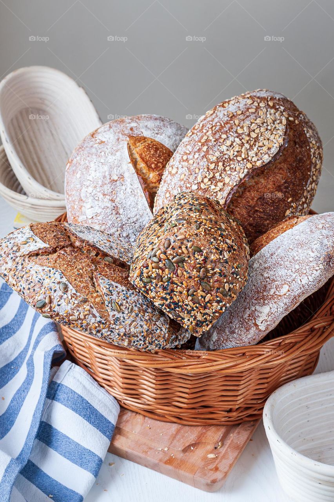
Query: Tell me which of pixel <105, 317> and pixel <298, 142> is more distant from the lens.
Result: pixel <298, 142>
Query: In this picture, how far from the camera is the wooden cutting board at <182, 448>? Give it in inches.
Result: 33.1
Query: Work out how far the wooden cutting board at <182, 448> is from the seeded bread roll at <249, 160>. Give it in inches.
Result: 13.7
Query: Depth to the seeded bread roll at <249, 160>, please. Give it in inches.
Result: 35.9
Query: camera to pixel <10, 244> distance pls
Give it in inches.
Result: 33.0
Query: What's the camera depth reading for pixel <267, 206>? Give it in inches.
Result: 36.2
